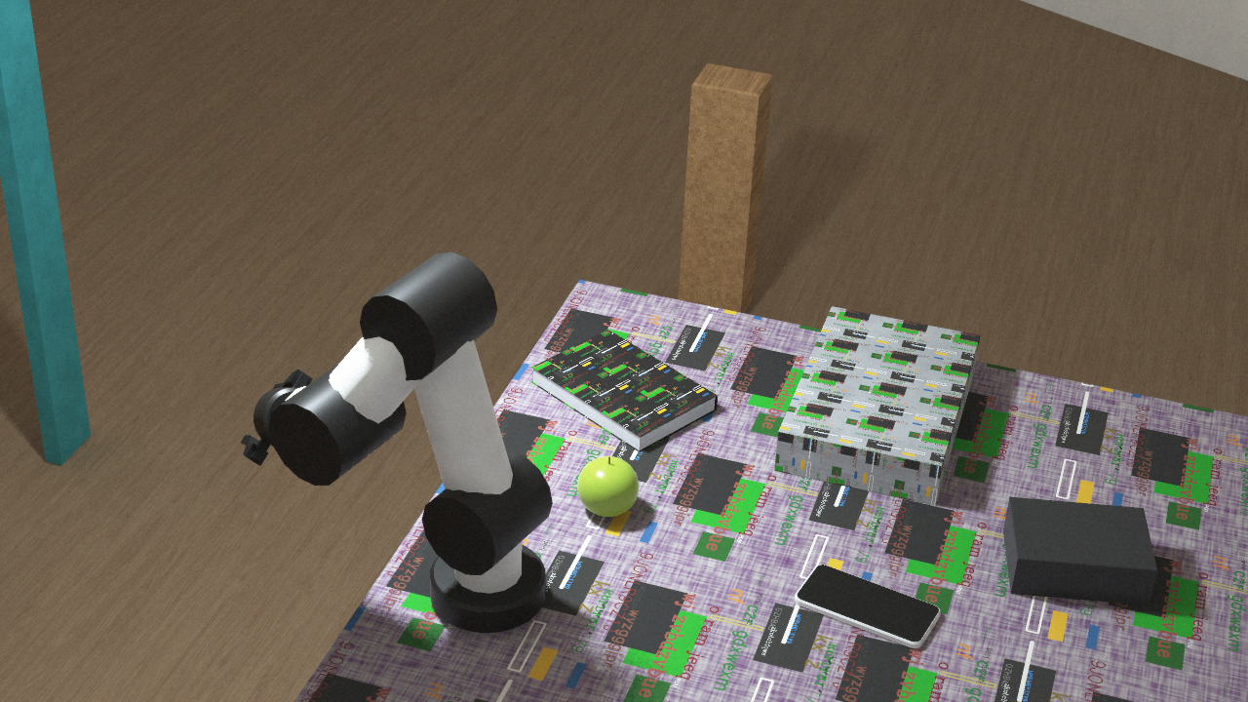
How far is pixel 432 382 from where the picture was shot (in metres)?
1.85

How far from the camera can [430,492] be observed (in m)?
3.18

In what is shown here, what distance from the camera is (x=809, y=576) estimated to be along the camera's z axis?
2.04 m

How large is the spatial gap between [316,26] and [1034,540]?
308.0 cm

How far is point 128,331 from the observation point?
3.55 metres

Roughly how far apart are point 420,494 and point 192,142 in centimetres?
135.2

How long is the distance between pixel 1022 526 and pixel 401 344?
0.71 meters

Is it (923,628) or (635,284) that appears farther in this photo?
(635,284)

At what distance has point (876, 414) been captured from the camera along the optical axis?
2.21m

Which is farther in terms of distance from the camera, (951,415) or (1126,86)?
(1126,86)

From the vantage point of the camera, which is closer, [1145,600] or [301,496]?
[1145,600]

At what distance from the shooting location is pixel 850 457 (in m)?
2.16

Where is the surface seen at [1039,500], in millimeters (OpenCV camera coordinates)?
(453, 163, 2095)

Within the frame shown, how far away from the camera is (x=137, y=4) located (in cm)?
476.9

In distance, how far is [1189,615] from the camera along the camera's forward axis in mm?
2020

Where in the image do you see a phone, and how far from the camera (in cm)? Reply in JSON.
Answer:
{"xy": [868, 605], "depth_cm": 200.1}

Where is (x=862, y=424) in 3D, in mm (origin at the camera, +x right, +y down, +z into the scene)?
(271, 84, 2188)

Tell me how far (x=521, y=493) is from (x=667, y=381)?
0.43 m
